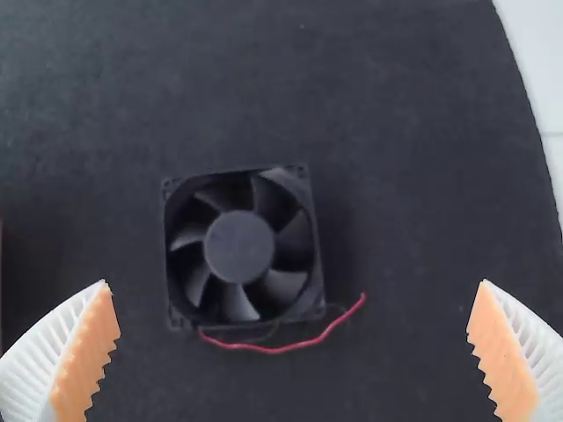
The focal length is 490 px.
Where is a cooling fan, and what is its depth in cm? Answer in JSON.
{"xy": [240, 246], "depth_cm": 28.3}
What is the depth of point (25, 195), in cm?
32.5
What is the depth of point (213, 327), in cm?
26.9
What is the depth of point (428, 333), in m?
0.297
